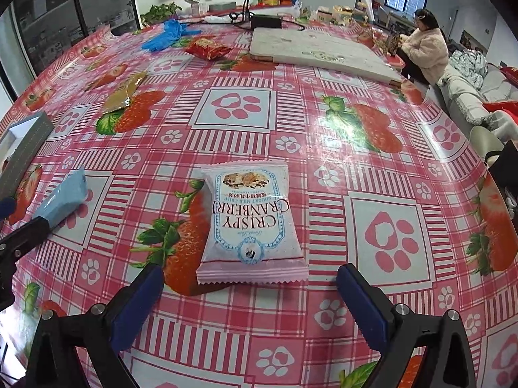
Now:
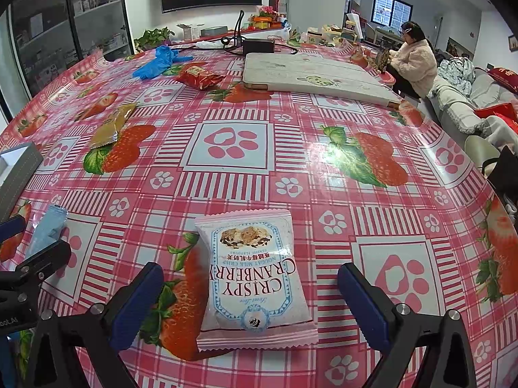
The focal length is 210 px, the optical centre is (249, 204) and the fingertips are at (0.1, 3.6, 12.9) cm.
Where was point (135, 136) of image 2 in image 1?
[147, 100]
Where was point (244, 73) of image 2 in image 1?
[251, 46]
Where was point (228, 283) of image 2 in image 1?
[228, 216]
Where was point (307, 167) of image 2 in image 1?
[305, 128]
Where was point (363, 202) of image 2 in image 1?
[356, 162]
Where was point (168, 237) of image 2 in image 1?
[176, 184]
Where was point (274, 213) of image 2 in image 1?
[272, 164]
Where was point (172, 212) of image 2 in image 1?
[180, 163]
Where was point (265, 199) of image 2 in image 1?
[265, 153]
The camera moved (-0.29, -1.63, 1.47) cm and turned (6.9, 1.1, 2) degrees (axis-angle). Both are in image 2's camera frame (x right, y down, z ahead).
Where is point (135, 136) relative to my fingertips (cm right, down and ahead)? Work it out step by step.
Same point in image 1: (147, 100)
Lens distortion: too large to triangulate
Depth ~ 18.9 cm
Right of the camera ~ -12.0 cm
Down from the camera ~ -7.3 cm
From the fingertips = (right, down, depth) - fingertips = (-12.0, -7.3, 18.9) - (0.1, 3.6, 12.9) = (-12.1, -10.9, 6.0) cm
If I closed now, would that point be between the fingertips? no
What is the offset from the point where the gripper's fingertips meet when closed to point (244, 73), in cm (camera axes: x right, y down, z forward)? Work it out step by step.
Same point in image 1: (251, 46)
Lens distortion: too large to triangulate
Depth ~ 25.7 cm
Right of the camera ~ -0.7 cm
Down from the camera ~ -18.8 cm
From the fingertips = (right, down, depth) - fingertips = (-0.7, -18.8, 25.7) - (0.1, 3.6, 12.9) = (-0.8, -22.4, 12.8) cm
If I closed now, would that point be between the fingertips? no
